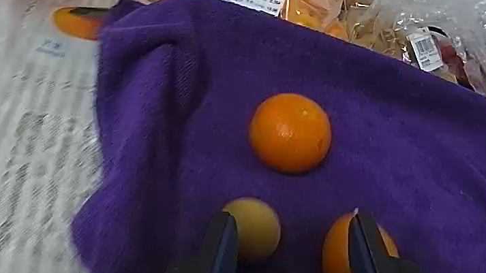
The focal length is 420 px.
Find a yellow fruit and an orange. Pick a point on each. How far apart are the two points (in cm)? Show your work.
Yellow fruit: pixel (255, 221), depth ≈ 15.4 cm
Orange: pixel (290, 126), depth ≈ 19.5 cm
Difference across the image ≈ 3.7 cm
Depth difference = 19.5 − 15.4 = 4.1 cm
Distance = √(difference across the image² + depth difference²) = √(3.7² + 4.1²) = 5.5 cm
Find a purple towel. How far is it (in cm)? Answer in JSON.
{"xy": [437, 160], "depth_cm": 27.4}
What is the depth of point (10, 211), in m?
0.134
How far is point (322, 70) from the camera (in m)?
0.270
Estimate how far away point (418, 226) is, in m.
0.217
